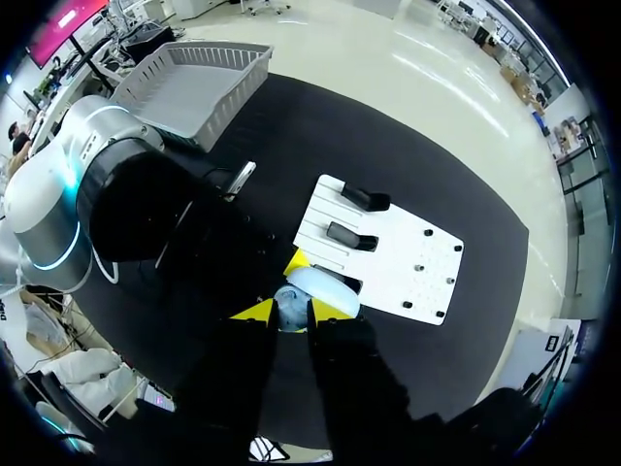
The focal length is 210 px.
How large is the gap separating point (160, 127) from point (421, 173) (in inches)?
17.38

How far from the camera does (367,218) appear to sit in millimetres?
290

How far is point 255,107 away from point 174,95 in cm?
22.0

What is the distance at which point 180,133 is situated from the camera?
227 mm

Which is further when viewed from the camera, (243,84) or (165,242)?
(243,84)

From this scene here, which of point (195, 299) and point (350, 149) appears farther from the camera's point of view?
point (350, 149)

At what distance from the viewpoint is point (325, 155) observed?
0.309m

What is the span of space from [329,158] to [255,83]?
0.208 metres

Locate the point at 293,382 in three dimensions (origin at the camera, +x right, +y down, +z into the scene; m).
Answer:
(-0.009, 0.239, 0.248)

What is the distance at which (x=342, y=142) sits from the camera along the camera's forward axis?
1.035 feet

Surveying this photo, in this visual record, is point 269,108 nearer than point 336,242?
No

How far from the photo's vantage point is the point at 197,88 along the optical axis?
334 millimetres

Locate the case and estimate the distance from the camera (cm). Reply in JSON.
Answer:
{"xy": [318, 290], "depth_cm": 11.0}

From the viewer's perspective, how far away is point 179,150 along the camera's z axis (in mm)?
302

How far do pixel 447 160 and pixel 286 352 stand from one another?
0.461m

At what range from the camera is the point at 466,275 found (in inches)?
11.35

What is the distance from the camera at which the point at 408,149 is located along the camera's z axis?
32.3 centimetres

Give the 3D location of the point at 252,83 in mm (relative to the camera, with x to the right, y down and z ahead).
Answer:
(-85, -260, 301)
